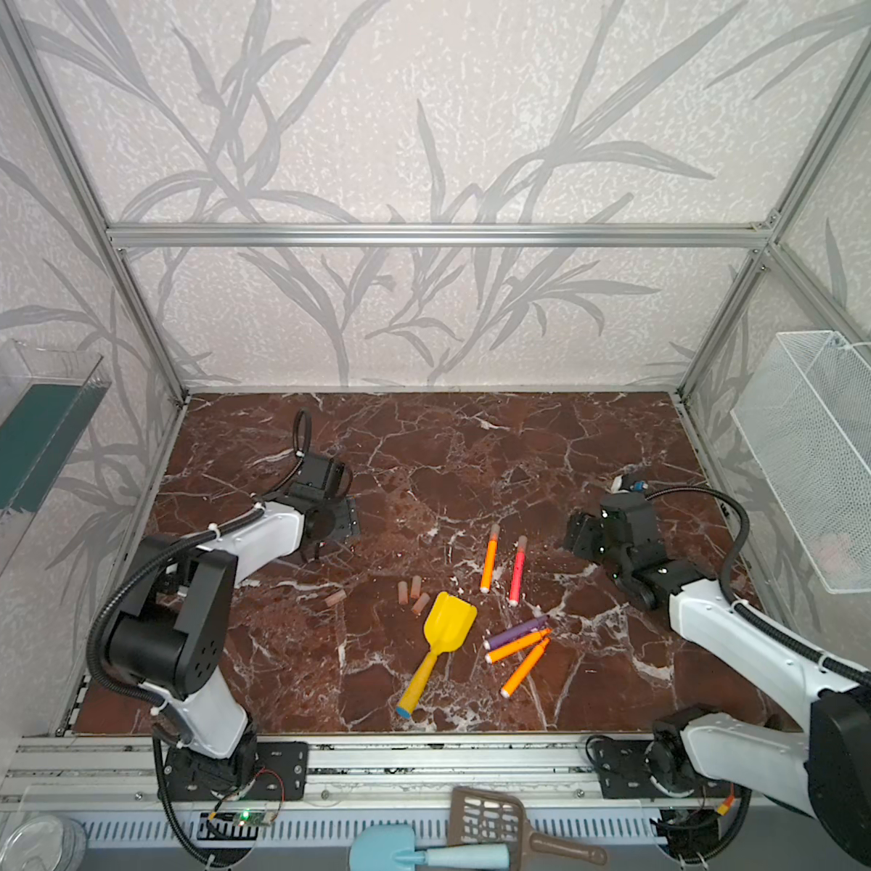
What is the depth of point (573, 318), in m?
1.143
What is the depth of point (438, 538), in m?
1.000
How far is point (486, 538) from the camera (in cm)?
98.9
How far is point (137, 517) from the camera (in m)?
1.078
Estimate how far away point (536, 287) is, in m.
1.083
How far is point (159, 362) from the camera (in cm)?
116.7
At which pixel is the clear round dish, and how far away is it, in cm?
(38, 834), 66.1 cm
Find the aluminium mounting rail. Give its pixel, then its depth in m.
(340, 769), 0.768 m
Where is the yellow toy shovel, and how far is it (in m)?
(449, 623), 0.882 m
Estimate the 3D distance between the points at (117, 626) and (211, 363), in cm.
83.1
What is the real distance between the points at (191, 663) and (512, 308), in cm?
90.2
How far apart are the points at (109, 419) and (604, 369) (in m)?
1.064
